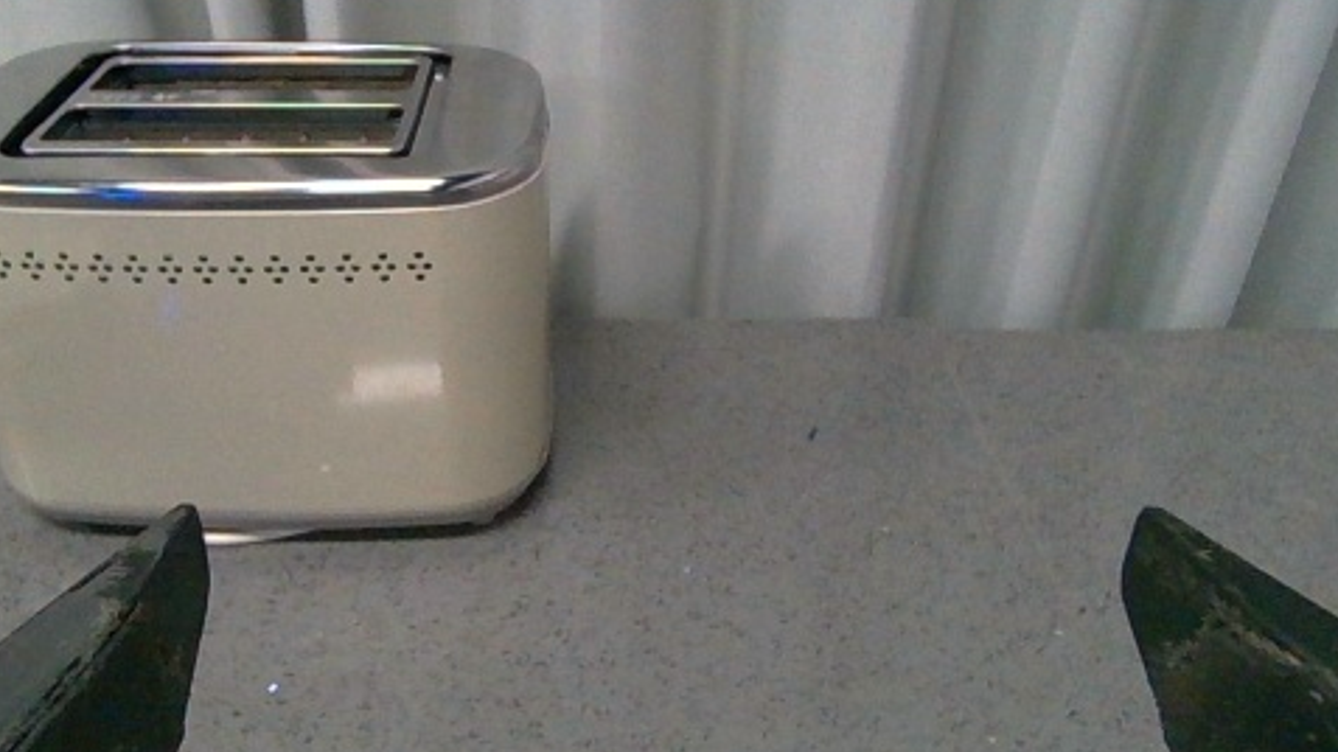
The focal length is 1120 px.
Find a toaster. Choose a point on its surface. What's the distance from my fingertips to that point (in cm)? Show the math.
Where the fingertips would meet: at (639, 537), depth ~ 10.0 cm
Toaster: at (248, 270), depth ~ 41.6 cm
Ahead = object depth - fingertip depth = 41.6 - 10.0 = 31.6 cm
Right of the fingertips ~ -12.1 cm
Down from the fingertips ~ -2.8 cm
Distance = sqrt(ahead**2 + right**2 + down**2) = sqrt(31.6**2 + (-12.1)**2 + (-2.8)**2) = 34.0 cm
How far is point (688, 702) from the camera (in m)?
0.42
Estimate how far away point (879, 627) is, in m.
0.46
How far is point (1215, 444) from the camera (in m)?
0.56
